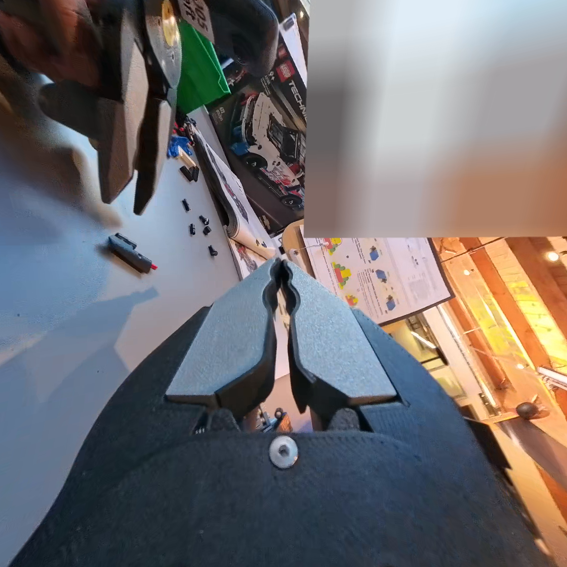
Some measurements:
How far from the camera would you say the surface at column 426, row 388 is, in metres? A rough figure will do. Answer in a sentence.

The surface at column 426, row 388 has a depth from the camera of 0.07 metres.

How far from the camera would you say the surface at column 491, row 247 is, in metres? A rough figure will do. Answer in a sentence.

The surface at column 491, row 247 has a depth from the camera of 4.60 metres.

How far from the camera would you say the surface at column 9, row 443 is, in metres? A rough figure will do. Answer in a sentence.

The surface at column 9, row 443 has a depth from the camera of 0.10 metres.

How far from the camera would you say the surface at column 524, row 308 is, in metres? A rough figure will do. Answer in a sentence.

The surface at column 524, row 308 has a depth from the camera of 4.48 metres.

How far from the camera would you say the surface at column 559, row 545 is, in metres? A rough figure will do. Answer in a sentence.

The surface at column 559, row 545 has a depth from the camera of 4.64 metres.

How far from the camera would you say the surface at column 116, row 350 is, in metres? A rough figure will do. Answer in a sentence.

The surface at column 116, row 350 has a depth from the camera of 0.16 metres.

